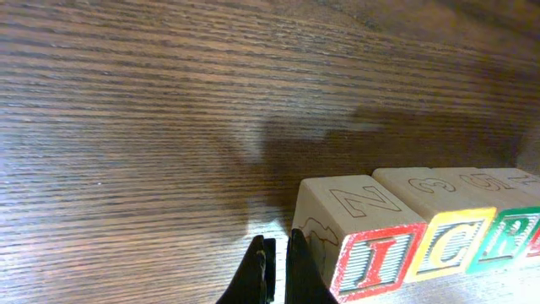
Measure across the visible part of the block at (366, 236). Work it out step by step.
Real size ≈ 4.2 cm
Edges: (332, 177), (395, 288)
Apparent size = √((395 - 332)² + (288 - 177)²) = 128 px
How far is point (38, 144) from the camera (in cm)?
6.9
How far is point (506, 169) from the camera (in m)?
0.130
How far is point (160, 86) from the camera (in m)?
0.073
